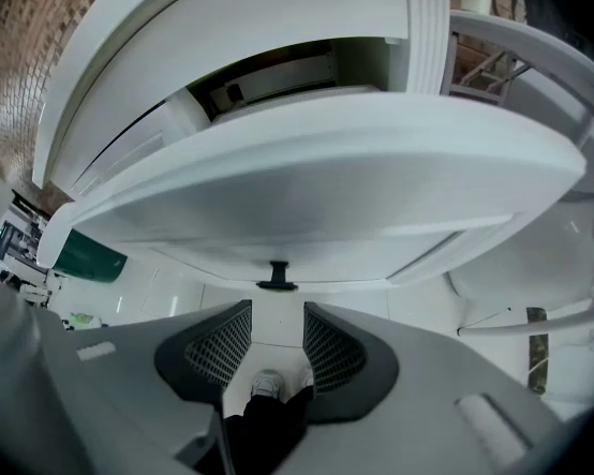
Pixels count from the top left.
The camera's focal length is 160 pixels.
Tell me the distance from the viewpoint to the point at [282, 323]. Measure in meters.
Somewhere near 0.591 meters.
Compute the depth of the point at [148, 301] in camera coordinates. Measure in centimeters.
About 71.5 centimeters.
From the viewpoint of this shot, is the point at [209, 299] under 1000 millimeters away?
Yes
